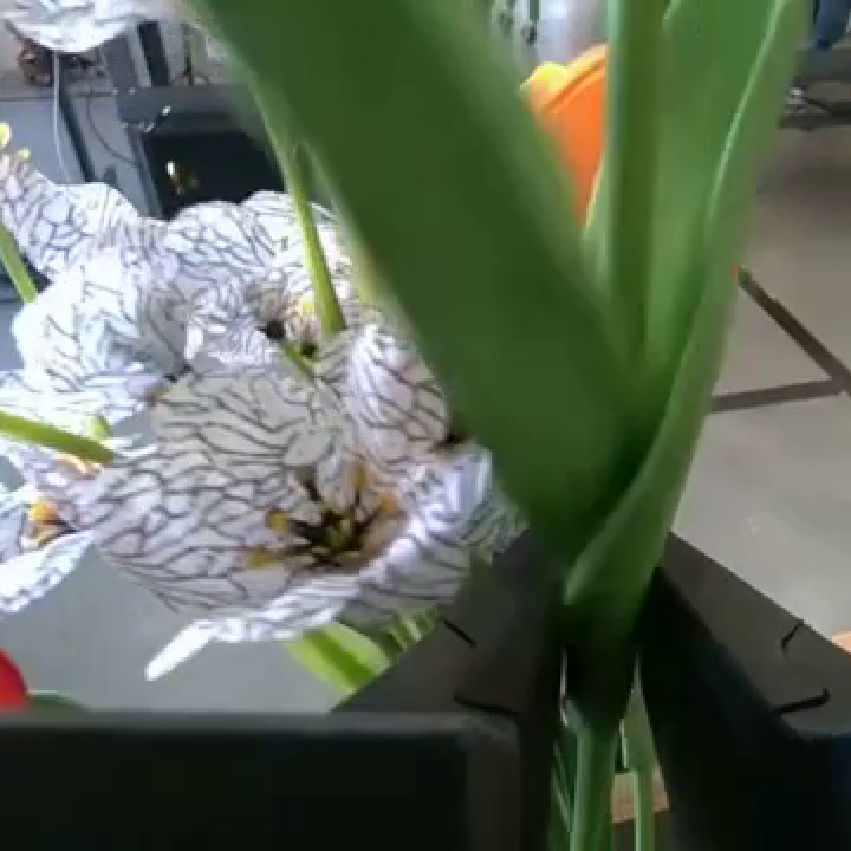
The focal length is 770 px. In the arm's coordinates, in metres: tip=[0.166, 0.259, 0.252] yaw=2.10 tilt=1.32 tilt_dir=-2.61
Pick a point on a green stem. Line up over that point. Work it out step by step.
Green stem: pixel (599, 589)
Where the gripper would land: (605, 565)
Gap right in the image ~ -0.003 m
Gap up in the image ~ -0.017 m
Image right, in the arm's axes = (cos(yaw), sin(yaw)) = (cos(2.10), sin(2.10)) = (-0.505, 0.863)
Image up, in the arm's axes = (-sin(yaw), cos(yaw)) = (-0.863, -0.505)
Move = gap right * image right + gap up * image up = -0.003 * (-0.505, 0.863) + (-0.017) * (-0.863, -0.505) = (0.016, 0.006) m
New position = tip + move = (0.166, 0.259) + (0.016, 0.006) = (0.182, 0.265) m
Distance to move = sqrt(0.016**2 + 0.006**2) = 0.017 m
Already lined up (within 0.02 m)? 0.017 < 0.02, so yes
